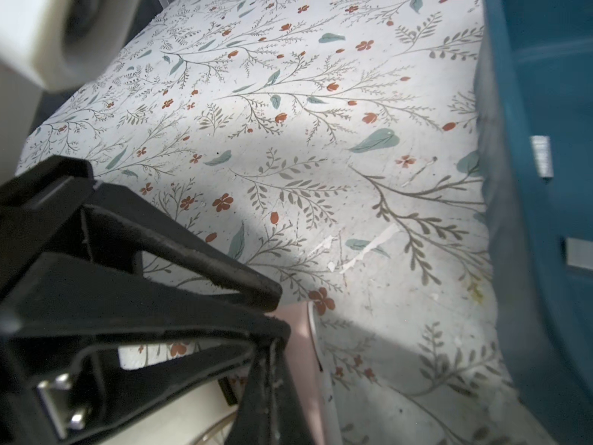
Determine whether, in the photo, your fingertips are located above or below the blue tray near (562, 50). below
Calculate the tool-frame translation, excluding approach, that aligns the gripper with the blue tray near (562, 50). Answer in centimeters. 18.7 centimeters to the right, 10.4 centimeters up
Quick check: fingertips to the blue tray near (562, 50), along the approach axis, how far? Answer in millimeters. ~123 millimeters
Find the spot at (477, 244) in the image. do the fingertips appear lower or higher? lower
